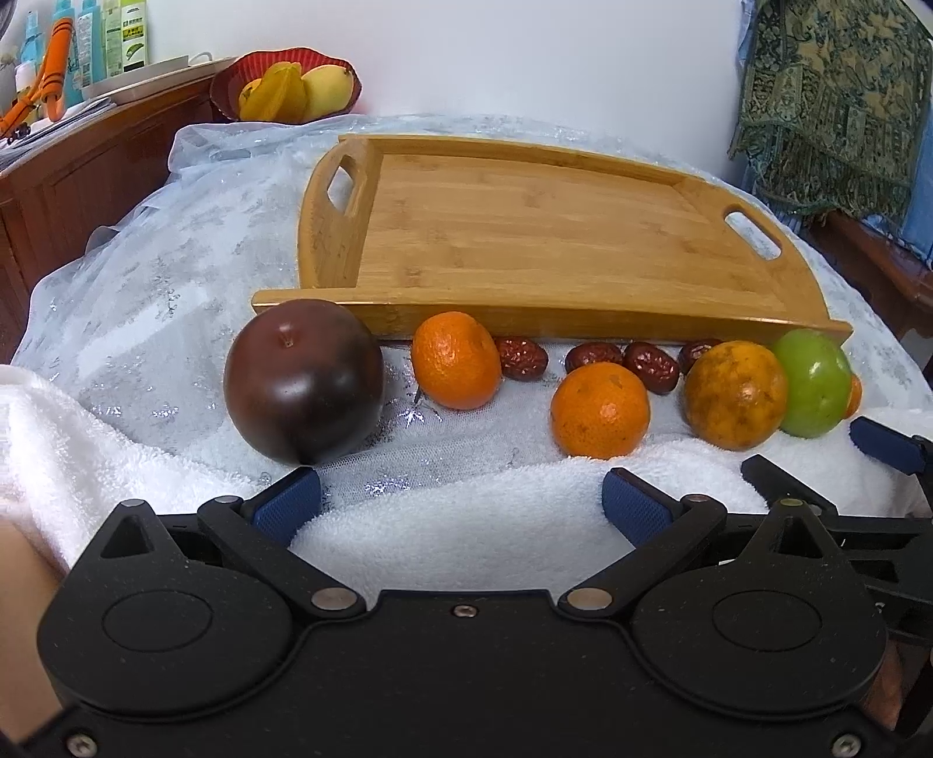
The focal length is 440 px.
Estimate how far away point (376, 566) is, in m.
0.124
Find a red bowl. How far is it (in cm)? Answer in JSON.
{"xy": [228, 83], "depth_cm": 44.5}
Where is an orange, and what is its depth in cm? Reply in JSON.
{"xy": [600, 409], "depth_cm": 15.5}
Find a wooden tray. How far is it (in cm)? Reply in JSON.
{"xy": [536, 241], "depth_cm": 26.0}
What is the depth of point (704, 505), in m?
0.089
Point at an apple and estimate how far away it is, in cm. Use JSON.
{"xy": [814, 364], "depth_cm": 16.0}
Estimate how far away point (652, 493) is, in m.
0.109
